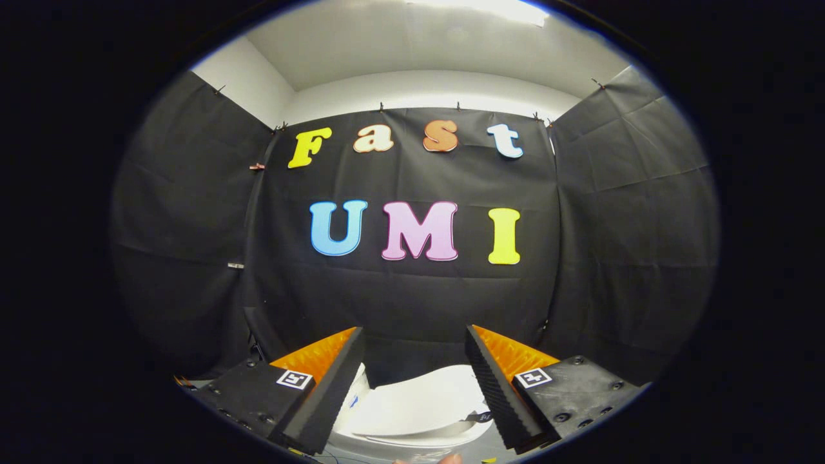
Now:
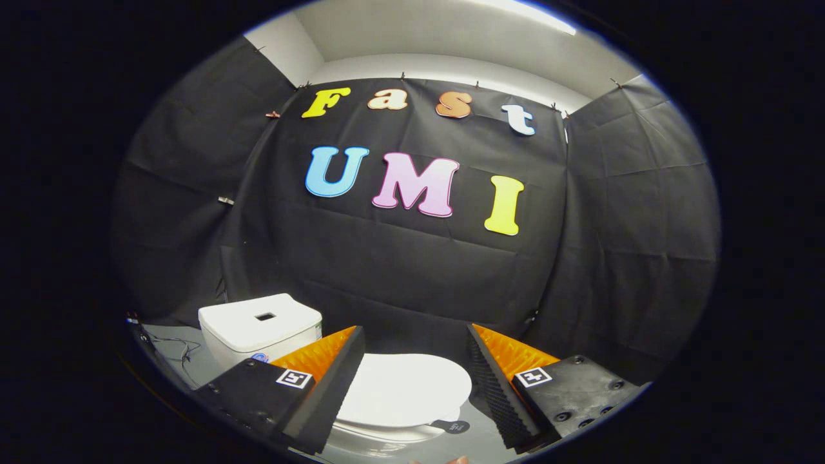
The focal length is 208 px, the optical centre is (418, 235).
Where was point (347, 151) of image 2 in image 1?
[345, 205]
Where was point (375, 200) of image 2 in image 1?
[384, 253]
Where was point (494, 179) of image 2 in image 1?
[491, 213]
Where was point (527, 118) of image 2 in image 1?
[513, 138]
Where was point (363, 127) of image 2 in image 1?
[355, 175]
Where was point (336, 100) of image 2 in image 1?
[320, 145]
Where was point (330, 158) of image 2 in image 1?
[330, 214]
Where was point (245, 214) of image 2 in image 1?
[258, 275]
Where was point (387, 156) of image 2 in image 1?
[386, 207]
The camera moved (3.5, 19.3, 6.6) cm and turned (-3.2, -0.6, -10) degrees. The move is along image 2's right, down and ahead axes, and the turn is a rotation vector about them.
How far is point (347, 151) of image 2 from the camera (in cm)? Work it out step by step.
Match in image 1: (345, 205)
Lens distortion: too large to triangulate
Estimated depth ≈ 94.9 cm
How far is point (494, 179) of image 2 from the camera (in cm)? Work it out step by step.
Match in image 1: (491, 213)
Lens distortion: too large to triangulate
Estimated depth ≈ 91.3 cm
